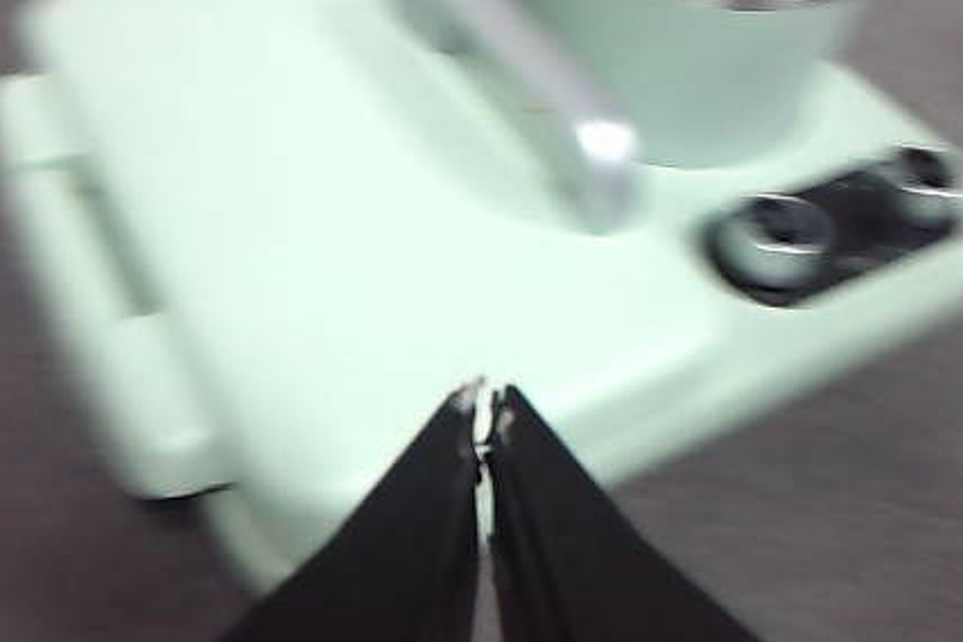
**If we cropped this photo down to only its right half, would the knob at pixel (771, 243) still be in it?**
yes

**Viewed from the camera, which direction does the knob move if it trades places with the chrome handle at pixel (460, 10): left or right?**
left

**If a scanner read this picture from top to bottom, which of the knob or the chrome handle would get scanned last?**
the knob

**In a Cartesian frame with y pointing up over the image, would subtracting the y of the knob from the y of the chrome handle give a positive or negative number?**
positive

